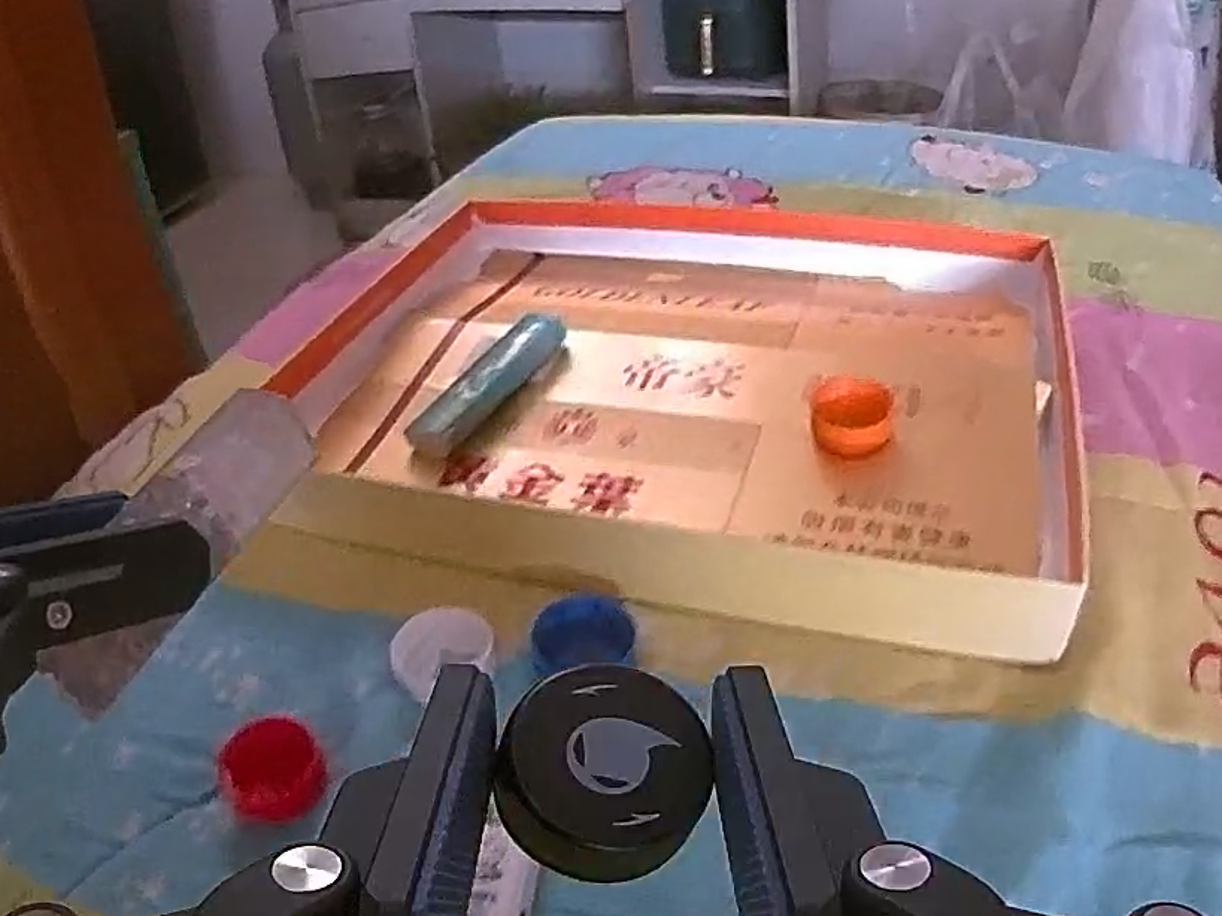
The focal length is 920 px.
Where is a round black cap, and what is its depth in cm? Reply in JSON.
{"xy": [605, 773], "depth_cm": 11.4}
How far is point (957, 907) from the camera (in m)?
0.07
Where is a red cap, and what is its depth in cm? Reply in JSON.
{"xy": [273, 764], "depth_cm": 23.5}
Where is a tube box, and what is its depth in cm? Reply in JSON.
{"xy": [239, 476], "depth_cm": 18.4}
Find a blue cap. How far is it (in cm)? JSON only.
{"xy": [584, 628], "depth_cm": 26.0}
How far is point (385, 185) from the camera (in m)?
2.19
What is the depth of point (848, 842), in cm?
8.6
